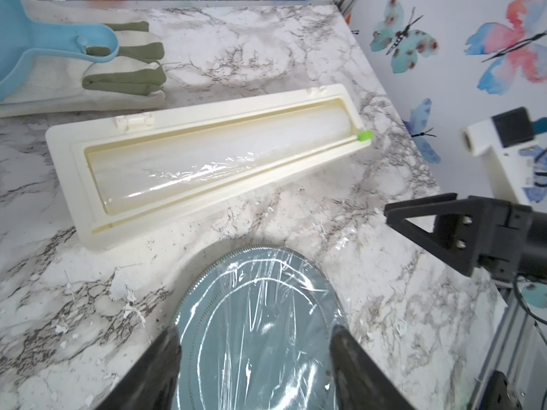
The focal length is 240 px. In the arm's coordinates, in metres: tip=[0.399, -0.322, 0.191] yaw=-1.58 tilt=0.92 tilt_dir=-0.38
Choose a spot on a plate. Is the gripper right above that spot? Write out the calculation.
Plate: at (201, 314)
Where the gripper would land: (176, 313)
Offset right in the image ≈ 0.025 m
Offset up in the image ≈ -0.003 m
Image right, in the arm's axes = (cos(yaw), sin(yaw)) = (cos(-1.58), sin(-1.58)) = (-0.009, -1.000)
Image up, in the arm's axes = (-sin(yaw), cos(yaw)) = (1.000, -0.009)
Move = offset right × image right + offset up × image up = 0.025 × (-0.009, -1.000) + (-0.003) × (1.000, -0.009) = (-0.003, -0.025) m
New position = tip + move = (0.399, -0.322) + (-0.003, -0.025) = (0.396, -0.347) m
Distance to move = √((-0.003)² + (-0.025)²) = 0.025 m
Lined up (within 0.02 m)? 0.025 ≥ 0.02, so no
